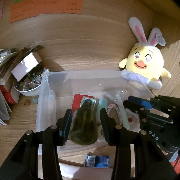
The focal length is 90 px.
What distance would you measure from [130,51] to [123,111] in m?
0.265

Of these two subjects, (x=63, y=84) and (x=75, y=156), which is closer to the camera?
(x=75, y=156)

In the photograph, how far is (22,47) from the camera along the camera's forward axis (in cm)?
16.2

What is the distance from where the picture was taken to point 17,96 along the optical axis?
6.81 inches

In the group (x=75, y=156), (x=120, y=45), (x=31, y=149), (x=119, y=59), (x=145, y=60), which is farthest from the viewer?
(x=119, y=59)

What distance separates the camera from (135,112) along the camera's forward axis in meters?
0.137

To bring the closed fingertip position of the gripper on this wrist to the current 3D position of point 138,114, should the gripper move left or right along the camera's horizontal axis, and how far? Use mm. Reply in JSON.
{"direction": "right", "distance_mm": 91}

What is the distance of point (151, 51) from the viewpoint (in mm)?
208

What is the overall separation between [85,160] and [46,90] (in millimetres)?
164

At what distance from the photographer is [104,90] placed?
0.267 m

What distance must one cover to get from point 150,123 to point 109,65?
0.285 m

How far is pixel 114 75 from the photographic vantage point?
9.13 inches

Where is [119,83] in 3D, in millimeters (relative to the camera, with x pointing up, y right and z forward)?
(21, 95, 263)

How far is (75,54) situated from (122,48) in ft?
0.611

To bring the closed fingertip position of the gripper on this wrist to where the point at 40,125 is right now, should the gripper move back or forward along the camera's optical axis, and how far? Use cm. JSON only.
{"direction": "back", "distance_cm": 3.6}

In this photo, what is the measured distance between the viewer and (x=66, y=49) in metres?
0.231

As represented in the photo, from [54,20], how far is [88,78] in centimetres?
18.6

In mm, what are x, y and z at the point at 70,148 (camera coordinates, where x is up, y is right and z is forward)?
(-117, -37, 139)

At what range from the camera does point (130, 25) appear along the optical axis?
21.4cm

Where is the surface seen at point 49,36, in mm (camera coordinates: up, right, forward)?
(147, -110, 181)

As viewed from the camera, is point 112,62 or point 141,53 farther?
point 112,62

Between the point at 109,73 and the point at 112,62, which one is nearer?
the point at 109,73

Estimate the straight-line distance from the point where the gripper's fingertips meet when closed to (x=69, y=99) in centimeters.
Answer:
10.5

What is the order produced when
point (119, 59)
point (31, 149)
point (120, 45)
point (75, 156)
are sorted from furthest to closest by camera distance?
point (119, 59), point (120, 45), point (75, 156), point (31, 149)

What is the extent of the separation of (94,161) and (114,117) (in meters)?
0.119

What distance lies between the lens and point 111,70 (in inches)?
8.53

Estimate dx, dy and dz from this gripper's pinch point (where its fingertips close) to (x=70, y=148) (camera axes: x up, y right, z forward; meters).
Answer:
(-0.084, -0.033, 0.008)
